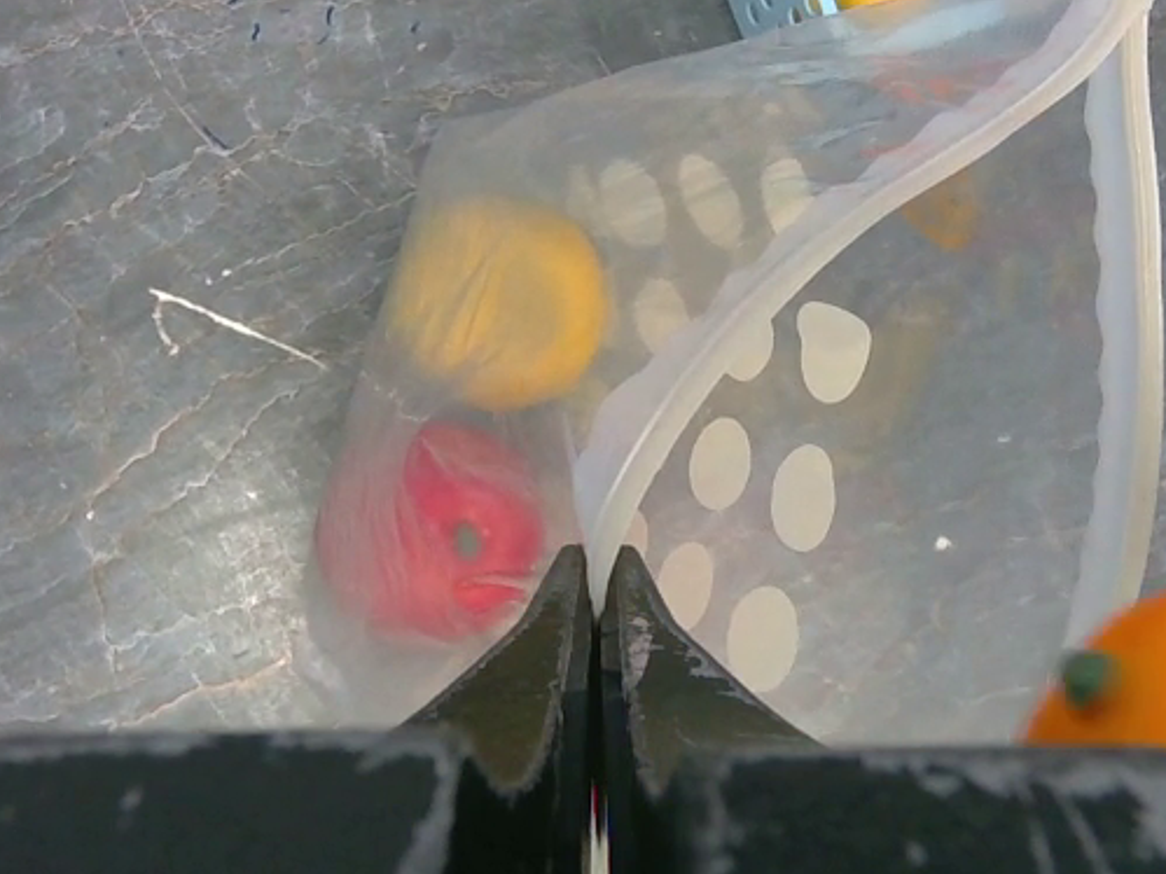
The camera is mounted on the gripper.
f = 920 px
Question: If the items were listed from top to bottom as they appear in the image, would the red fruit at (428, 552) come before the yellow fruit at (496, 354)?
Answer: no

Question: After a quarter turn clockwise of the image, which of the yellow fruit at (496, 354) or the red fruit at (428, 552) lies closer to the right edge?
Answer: the yellow fruit

